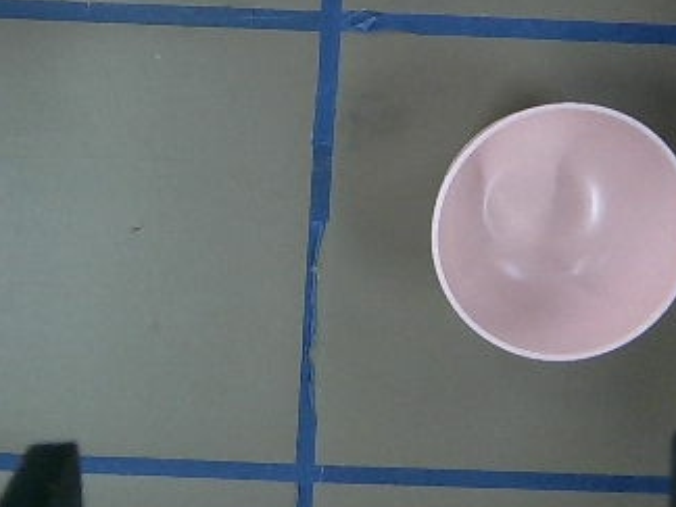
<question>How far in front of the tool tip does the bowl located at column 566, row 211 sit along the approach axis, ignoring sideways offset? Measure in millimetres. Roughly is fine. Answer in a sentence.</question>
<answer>It's 335 mm.</answer>
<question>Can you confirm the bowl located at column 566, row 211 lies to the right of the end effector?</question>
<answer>yep</answer>
